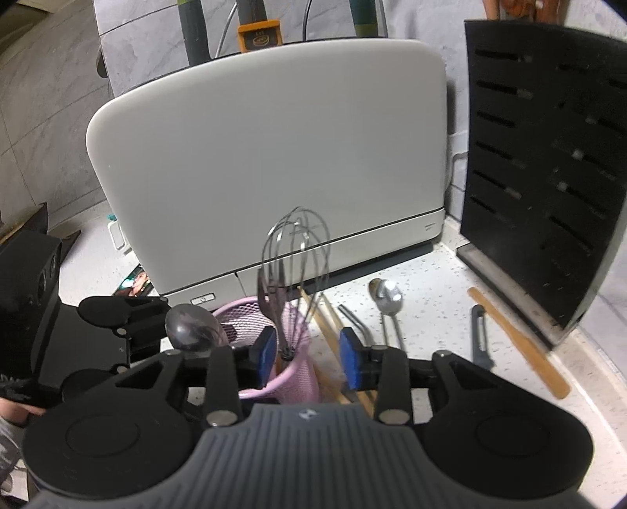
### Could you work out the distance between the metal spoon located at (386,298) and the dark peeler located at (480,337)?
approximately 11.5 centimetres

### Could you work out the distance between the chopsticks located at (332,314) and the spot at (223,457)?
approximately 28.7 centimetres

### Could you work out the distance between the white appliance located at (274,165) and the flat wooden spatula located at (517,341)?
approximately 30.6 centimetres

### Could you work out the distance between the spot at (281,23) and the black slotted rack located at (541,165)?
approximately 34.6 centimetres

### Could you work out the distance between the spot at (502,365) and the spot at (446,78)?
approximately 32.3 centimetres

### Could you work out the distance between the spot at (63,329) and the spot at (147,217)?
approximately 14.1 centimetres

